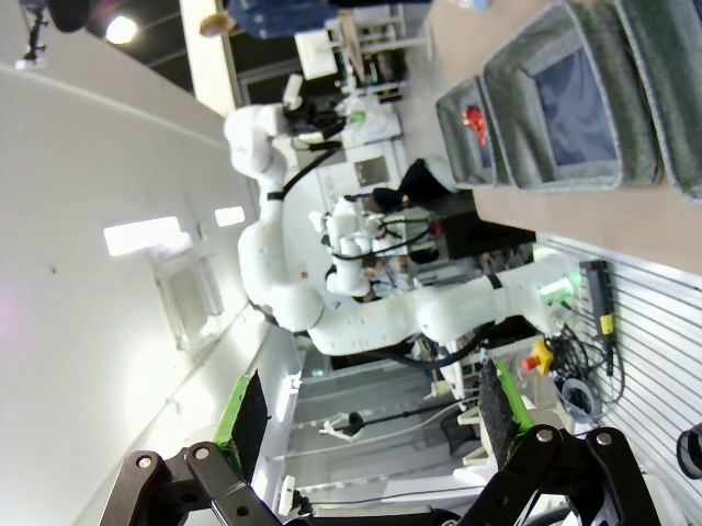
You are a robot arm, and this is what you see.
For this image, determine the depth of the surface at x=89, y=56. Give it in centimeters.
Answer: Around 209.7 cm.
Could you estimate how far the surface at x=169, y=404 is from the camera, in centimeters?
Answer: The surface at x=169, y=404 sits about 239.0 cm away.
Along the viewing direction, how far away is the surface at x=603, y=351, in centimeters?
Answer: Approximately 74.7 cm.
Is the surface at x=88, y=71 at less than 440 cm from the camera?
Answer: Yes
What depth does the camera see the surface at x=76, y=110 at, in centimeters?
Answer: 196.4 cm.
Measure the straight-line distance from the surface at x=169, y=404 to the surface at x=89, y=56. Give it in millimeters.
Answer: Looks like 2491 mm.
